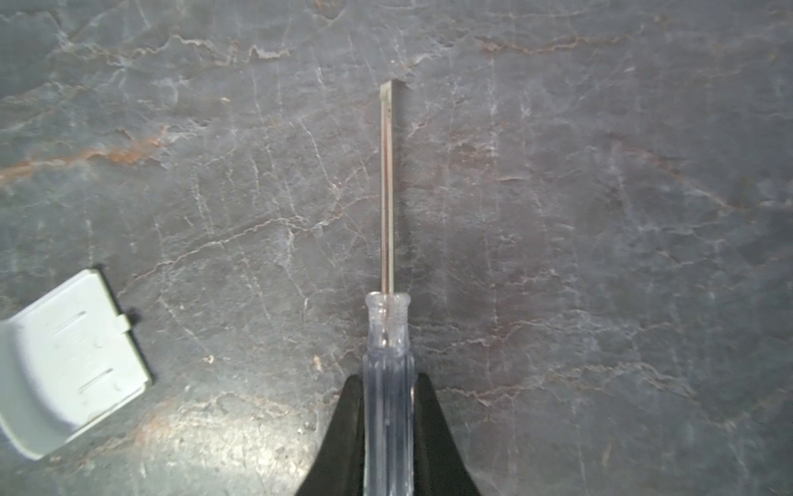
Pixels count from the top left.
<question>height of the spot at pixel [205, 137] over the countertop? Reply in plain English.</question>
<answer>Measured up from the countertop, the spot at pixel [205, 137] is at 0mm.</answer>
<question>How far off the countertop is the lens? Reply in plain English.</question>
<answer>The camera is 105mm above the countertop.</answer>
